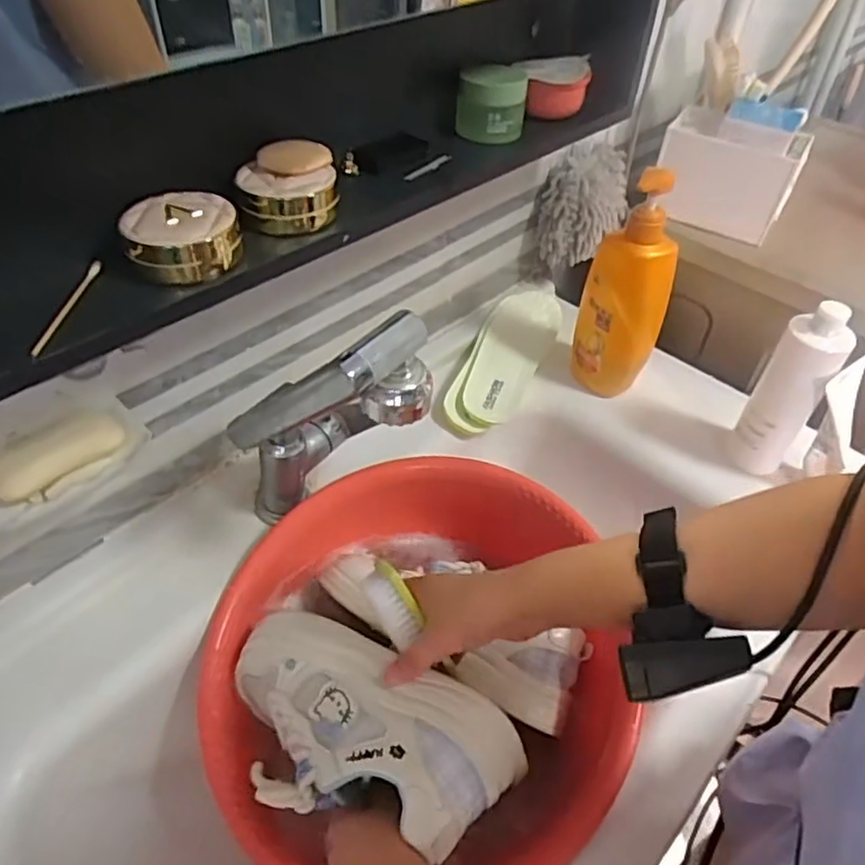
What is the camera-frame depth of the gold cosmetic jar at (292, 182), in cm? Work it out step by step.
Opposite edges: (234, 186), (337, 186)
True size parallel to the image plane ≈ 7.5 cm
Size in pixels = 337 − 234 = 103 px
Focal length ≈ 640 px
Depth = focal length × true size ÷ size in pixels = 640 × 7.5 ÷ 103 = 46.6 cm
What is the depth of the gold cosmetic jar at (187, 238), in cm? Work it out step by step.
Opposite edges: (119, 236), (242, 236)
True size parallel to the image plane ≈ 8.1 cm
Size in pixels = 242 − 119 = 123 px
Depth = focal length × true size ÷ size in pixels = 640 × 8.1 ÷ 123 = 42.1 cm
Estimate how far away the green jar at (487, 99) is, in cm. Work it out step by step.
Opposite edges: (492, 64), (492, 145)
True size parallel to the image plane ≈ 7.4 cm
Size in pixels = 145 − 64 = 81 px
Depth = focal length × true size ÷ size in pixels = 640 × 7.4 ÷ 81 = 58.5 cm
